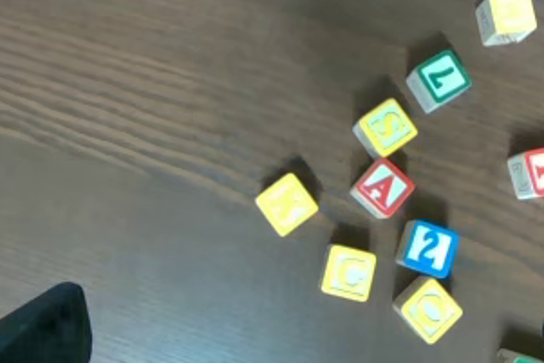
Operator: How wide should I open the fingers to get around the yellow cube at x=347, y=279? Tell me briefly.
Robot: The true width of the yellow cube at x=347, y=279 is 3.0 cm.
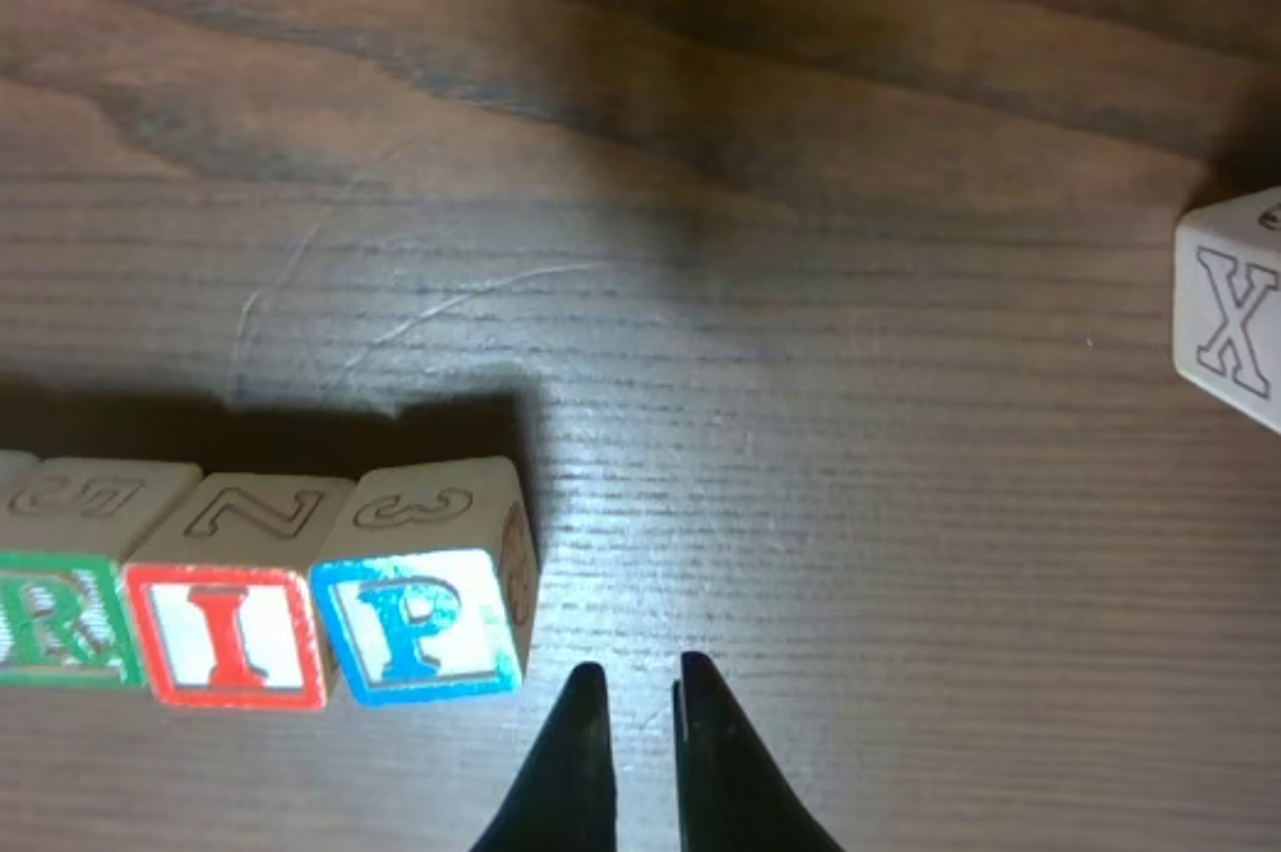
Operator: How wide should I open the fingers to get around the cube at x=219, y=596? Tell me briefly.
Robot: The true width of the cube at x=219, y=596 is 2.9 cm.
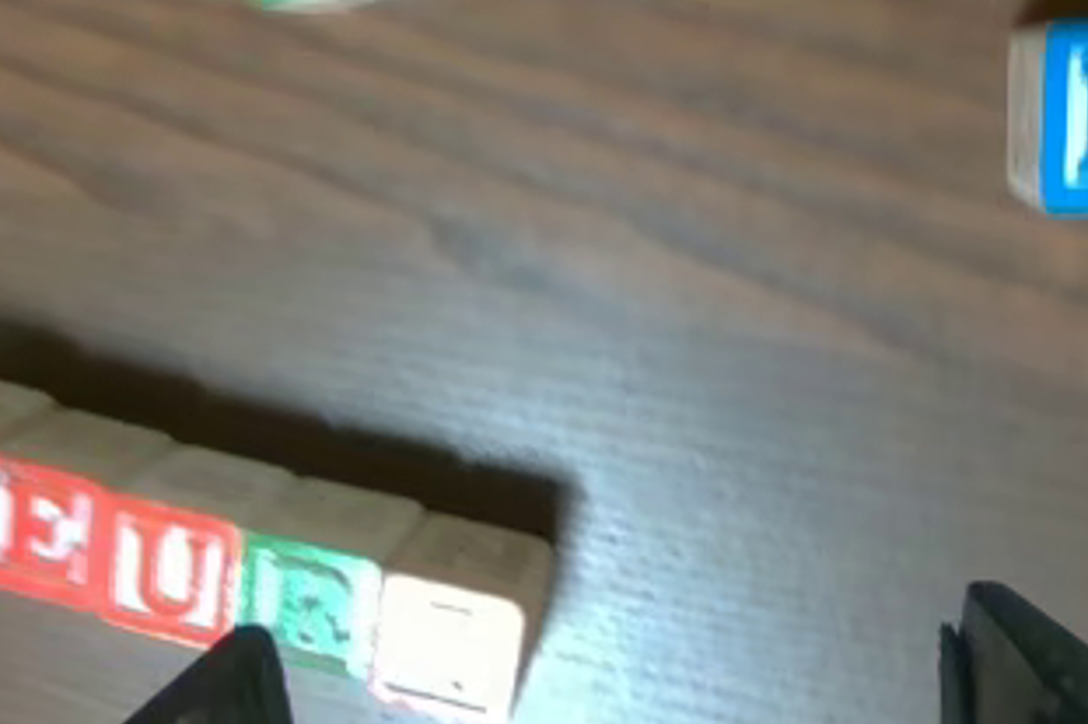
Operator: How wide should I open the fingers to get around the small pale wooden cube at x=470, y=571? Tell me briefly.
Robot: The true width of the small pale wooden cube at x=470, y=571 is 3.1 cm.
